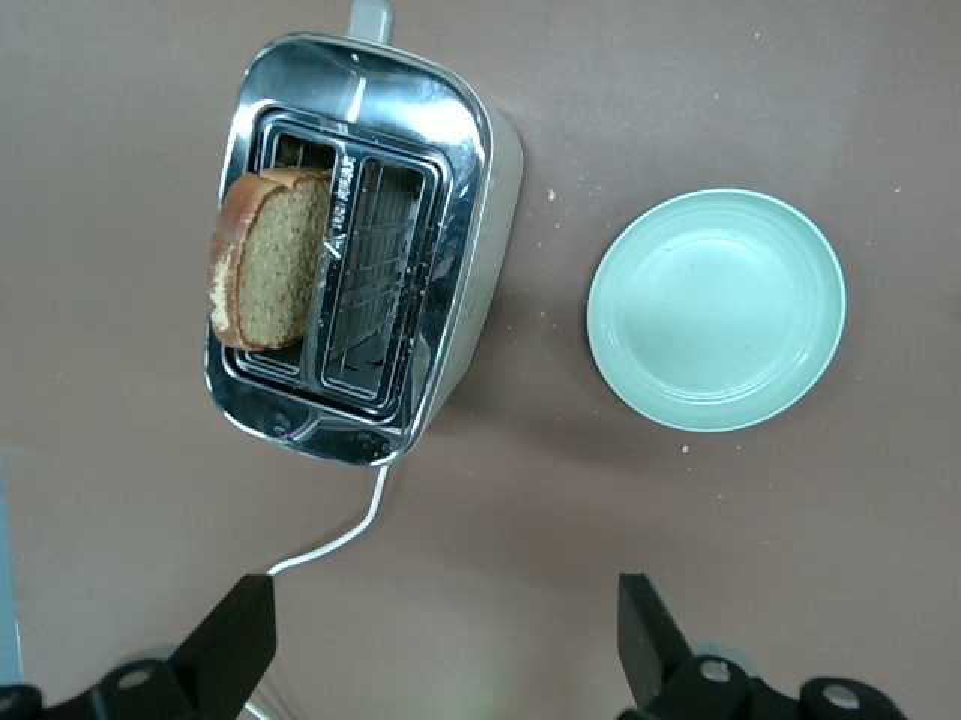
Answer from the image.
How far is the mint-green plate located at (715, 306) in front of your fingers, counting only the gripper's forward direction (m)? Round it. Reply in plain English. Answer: The approach-axis offset between the TCP and the mint-green plate located at (715, 306) is 0.33 metres.
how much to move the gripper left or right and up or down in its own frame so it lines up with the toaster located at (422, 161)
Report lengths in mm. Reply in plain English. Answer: The alignment correction needed for the toaster located at (422, 161) in the end effector's frame is 24 millimetres to the left and 160 millimetres up.
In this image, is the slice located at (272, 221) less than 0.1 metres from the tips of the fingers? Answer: No.
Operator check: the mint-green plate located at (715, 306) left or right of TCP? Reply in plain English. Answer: The side of the gripper that the mint-green plate located at (715, 306) is on is the right.
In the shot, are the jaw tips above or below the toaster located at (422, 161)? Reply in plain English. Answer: In the shot, the jaw tips are below the toaster located at (422, 161).
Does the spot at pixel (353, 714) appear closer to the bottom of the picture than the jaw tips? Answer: Yes.
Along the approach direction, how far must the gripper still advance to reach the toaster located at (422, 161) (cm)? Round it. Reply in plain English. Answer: Depth-wise, along the approach, the toaster located at (422, 161) lies in front of the fingers by 16 centimetres.
